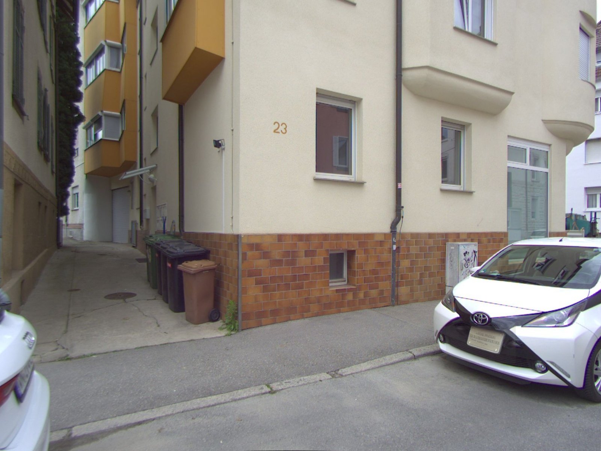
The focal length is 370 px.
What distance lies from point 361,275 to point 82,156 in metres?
18.1

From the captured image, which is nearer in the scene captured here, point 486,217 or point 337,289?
point 337,289

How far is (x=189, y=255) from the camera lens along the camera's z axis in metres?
6.22

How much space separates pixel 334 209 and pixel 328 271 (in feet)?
3.56

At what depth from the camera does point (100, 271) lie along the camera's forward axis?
928 centimetres

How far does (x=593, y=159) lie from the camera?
74.2ft

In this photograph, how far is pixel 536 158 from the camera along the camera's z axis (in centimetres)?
1018

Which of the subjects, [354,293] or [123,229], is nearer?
[354,293]

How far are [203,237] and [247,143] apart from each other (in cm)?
206

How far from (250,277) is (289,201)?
1310 mm

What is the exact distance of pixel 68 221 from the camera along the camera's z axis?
849 inches

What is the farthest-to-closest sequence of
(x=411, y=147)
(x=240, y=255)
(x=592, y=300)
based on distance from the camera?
(x=411, y=147) → (x=240, y=255) → (x=592, y=300)

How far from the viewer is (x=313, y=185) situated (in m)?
6.13

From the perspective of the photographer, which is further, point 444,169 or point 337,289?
point 444,169

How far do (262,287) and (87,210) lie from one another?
17540 mm

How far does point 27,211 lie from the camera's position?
7541 mm

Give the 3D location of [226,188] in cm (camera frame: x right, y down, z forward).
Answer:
(-114, -55, 567)

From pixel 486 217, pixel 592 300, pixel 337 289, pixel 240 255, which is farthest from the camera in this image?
pixel 486 217

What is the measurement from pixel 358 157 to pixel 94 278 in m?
6.57

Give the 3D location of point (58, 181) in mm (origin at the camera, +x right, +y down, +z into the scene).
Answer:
(-10273, -1801, 15428)

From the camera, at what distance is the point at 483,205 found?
849cm

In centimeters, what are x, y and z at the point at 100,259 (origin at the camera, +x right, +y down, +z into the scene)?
(-615, 100, 1118)

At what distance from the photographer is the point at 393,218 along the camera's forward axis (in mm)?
6914
